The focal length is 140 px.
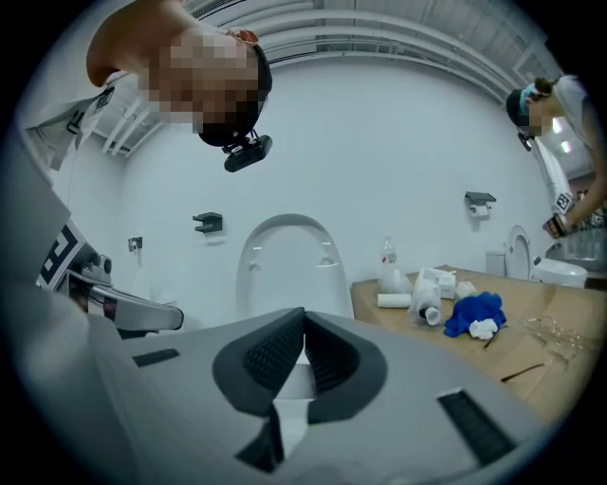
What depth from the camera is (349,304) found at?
39.7 centimetres

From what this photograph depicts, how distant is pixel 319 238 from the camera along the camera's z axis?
494 mm

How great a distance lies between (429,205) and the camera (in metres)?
0.632

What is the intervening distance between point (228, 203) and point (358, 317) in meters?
0.906

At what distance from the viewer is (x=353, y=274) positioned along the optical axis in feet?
2.193

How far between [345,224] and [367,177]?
0.948 ft

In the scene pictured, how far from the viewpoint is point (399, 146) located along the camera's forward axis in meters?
0.677

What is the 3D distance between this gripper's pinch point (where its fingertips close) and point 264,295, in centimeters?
40.6

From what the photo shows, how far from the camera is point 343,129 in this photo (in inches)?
28.82

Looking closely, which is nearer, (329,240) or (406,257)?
(329,240)

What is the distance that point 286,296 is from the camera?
18.03 inches

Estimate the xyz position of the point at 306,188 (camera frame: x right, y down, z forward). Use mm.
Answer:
(7, -269, 734)

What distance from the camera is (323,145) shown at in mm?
740

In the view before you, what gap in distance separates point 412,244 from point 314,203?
1.812 feet

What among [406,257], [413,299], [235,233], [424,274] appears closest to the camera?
[413,299]

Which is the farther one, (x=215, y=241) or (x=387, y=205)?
(x=215, y=241)

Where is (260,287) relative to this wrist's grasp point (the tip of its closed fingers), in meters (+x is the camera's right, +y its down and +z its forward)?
(-0.150, 0.118, 0.363)

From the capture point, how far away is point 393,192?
26.28 inches

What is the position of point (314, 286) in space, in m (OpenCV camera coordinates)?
(0.029, 0.160, 0.458)

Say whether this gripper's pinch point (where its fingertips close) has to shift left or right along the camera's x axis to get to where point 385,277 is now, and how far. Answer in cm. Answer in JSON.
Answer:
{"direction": "right", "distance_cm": 29.7}

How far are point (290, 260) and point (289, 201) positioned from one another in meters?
0.377

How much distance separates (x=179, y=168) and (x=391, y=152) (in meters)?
1.601

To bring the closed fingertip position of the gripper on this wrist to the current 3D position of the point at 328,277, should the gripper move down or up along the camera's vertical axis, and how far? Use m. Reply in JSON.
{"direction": "down", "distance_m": 0.075}

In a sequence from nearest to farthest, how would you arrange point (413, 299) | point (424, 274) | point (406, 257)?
1. point (413, 299)
2. point (424, 274)
3. point (406, 257)

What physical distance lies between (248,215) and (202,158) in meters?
0.686

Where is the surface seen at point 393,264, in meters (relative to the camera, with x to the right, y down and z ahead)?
(0.368, 0.111, 0.541)
